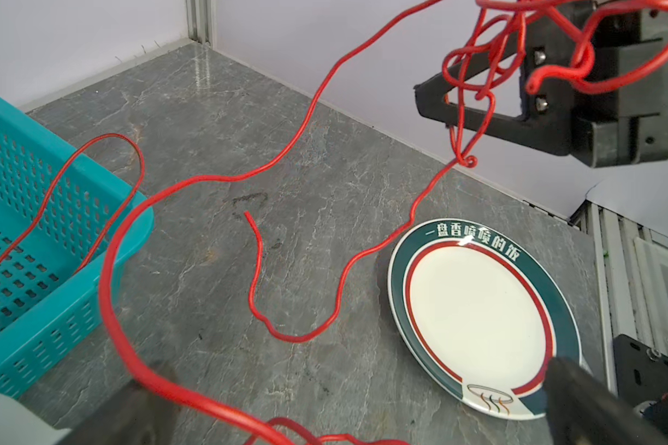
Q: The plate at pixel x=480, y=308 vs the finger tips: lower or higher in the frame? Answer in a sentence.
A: The plate at pixel x=480, y=308 is higher in the frame.
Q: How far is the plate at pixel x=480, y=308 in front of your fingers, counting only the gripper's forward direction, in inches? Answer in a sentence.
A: The remaining forward travel before the fingers are even with the plate is 8.8 inches.
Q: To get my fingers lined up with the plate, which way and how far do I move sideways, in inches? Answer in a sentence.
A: Lining my fingers up with the plate takes a sideways move of 5.4 inches right.
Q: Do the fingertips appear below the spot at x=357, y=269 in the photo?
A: Yes.
